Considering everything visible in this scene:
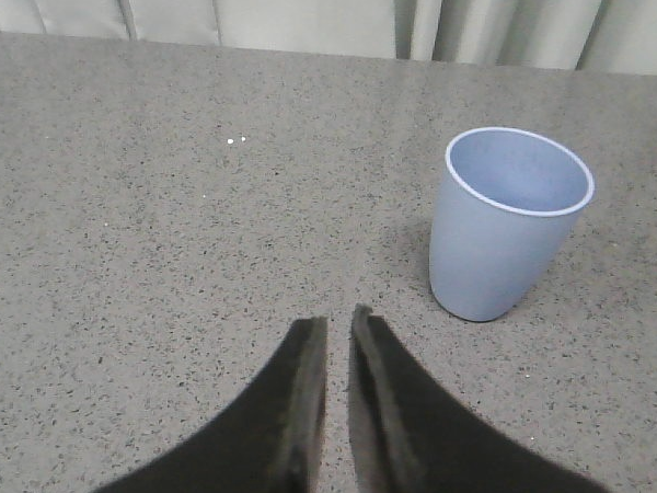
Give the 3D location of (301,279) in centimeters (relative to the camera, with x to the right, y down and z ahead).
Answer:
(-1.8, 2.2, 35.9)

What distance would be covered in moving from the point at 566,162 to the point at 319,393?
0.840ft

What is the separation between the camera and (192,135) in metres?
0.467

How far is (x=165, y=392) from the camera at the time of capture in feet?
0.972

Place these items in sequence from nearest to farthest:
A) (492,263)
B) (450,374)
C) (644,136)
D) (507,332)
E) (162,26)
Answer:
(492,263) < (450,374) < (507,332) < (644,136) < (162,26)

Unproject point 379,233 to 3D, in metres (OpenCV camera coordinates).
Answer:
(0.038, -0.009, 0.396)

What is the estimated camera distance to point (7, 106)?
475mm

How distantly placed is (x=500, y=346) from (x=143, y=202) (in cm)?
27.0

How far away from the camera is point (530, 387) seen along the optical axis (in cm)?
31.5

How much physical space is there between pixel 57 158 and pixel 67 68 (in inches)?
5.83

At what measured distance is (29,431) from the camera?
0.276 metres

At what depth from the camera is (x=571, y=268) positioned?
0.385 m

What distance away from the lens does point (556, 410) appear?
0.306 metres

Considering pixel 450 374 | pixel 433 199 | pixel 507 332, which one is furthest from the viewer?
pixel 433 199

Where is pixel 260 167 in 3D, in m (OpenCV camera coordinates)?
(-0.057, -0.066, 0.443)

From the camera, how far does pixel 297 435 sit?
2.96 inches

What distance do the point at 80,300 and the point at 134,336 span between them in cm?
4.6

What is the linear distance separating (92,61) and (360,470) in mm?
552

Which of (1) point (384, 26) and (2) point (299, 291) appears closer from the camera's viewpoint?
(2) point (299, 291)

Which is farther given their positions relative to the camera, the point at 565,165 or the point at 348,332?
the point at 348,332

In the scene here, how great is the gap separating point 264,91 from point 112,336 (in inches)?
11.86

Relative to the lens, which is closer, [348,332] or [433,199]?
[348,332]

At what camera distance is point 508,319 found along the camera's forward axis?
34.9 cm
